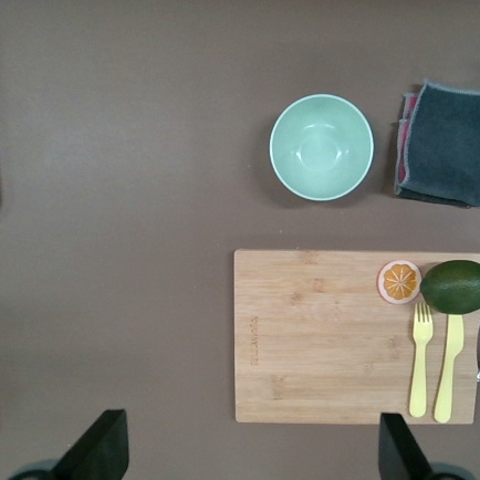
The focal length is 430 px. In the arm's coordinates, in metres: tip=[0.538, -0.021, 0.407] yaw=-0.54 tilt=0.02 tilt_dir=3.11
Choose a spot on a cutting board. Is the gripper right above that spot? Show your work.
Cutting board: pixel (323, 348)
Where the gripper would land: (279, 275)
Gap right in the picture: about 0.059 m
Gap up in the picture: about -0.100 m
Picture right, in the arm's axes = (cos(yaw), sin(yaw)) = (cos(-0.54), sin(-0.54)) = (0.858, -0.514)
Picture up, in the arm's axes = (-sin(yaw), cos(yaw)) = (0.514, 0.858)
Move = gap right * picture right + gap up * picture up = 0.059 * (0.858, -0.514) + (-0.100) * (0.514, 0.858) = (-0.001, -0.116) m
Goal = tip + move = (0.538, -0.021) + (-0.001, -0.116) = (0.537, -0.137) m
Length of the move = sqrt((-0.001)^2 + (-0.116)^2) = 0.116 m
Lined up (within 0.02 m)? 0.116 >= 0.02, so no
